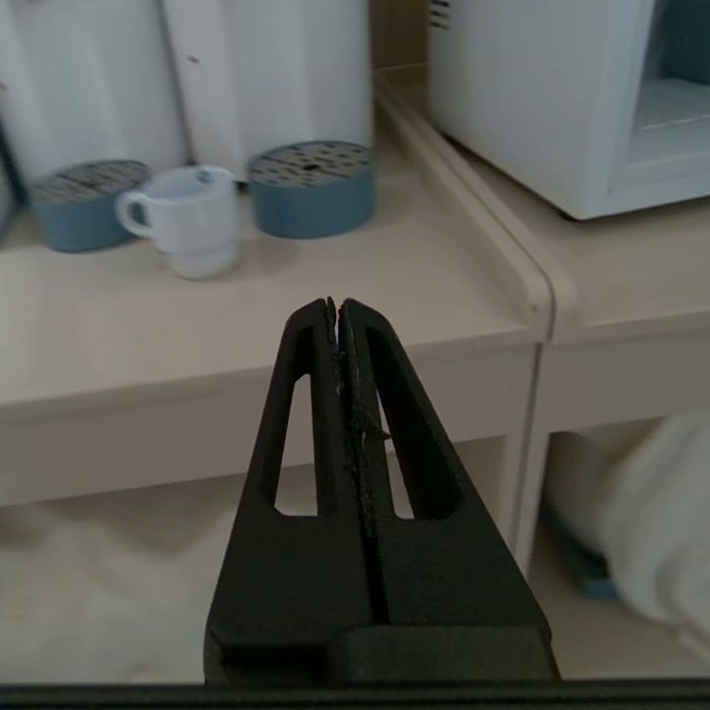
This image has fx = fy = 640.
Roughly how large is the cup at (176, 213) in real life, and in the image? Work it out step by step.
True span ≈ 9.2 cm
Edges: (174, 170), (180, 275)
Span in the image = sqrt((180 - 174)^2 + (275 - 170)^2) = 105 px
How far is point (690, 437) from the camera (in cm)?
64.2
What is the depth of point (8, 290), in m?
0.565
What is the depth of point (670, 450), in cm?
65.0
